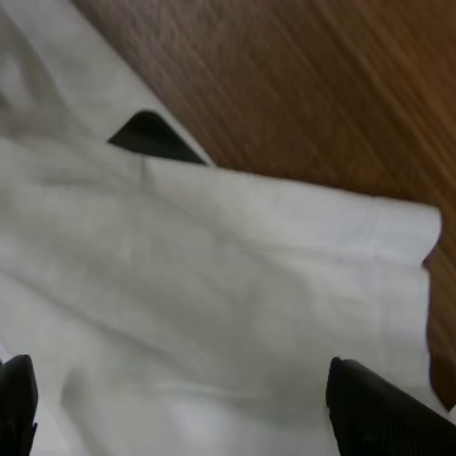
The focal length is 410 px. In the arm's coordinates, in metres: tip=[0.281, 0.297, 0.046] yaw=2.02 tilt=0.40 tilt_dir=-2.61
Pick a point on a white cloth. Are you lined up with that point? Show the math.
White cloth: at (183, 280)
Spot straight below the gripper: (196, 320)
Error right in the picture ≈ -0.005 m
Error up in the picture ≈ 0.015 m
Picture right, in the arm's axes = (cos(yaw), sin(yaw)) = (cos(2.02), sin(2.02)) = (-0.434, 0.901)
Picture up, in the arm's axes = (-sin(yaw), cos(yaw)) = (-0.901, -0.434)
Move = error right · picture right + error up · picture up = -0.005 · (-0.434, 0.901) + 0.015 · (-0.901, -0.434) = (-0.011, -0.011) m
New position = tip + move = (0.281, 0.297) + (-0.011, -0.011) = (0.270, 0.286) m
Length of the move = √((-0.011)² + (-0.011)²) = 0.016 m
Lined up (within 0.02 m)? 0.016 < 0.02, so yes
